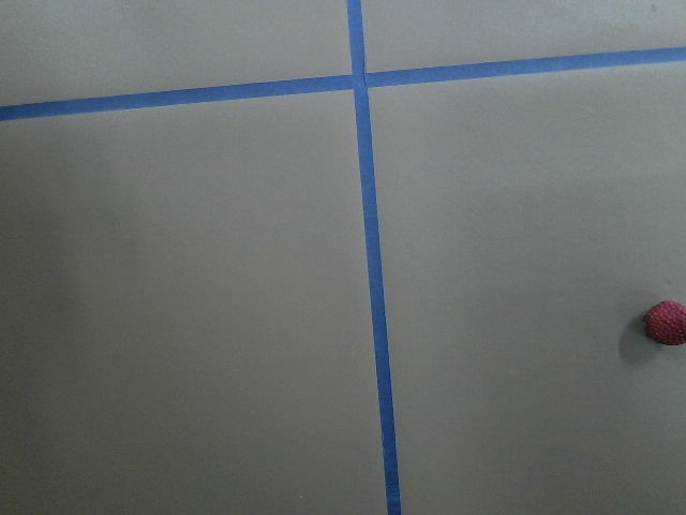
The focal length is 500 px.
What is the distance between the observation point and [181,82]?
346 millimetres

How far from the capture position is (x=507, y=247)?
0.350m

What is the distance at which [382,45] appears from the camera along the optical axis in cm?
34.2

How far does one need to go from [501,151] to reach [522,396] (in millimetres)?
174

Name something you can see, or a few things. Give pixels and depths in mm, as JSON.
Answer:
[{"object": "strawberry", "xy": [666, 321], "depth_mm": 328}]

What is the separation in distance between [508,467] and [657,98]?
0.279m

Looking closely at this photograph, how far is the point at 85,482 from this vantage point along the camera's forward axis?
36.4 cm

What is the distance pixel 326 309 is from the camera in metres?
0.354

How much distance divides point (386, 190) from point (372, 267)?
2.16 inches

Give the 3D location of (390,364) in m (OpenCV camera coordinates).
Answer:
(0.034, 0.074, 0.356)

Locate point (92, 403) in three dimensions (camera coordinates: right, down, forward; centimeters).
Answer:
(-18.2, 10.4, 36.1)

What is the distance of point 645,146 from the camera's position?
34.4 cm

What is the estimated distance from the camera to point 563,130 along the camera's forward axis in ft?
1.129

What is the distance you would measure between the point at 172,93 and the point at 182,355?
0.184 m

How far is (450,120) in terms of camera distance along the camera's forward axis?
1.131ft
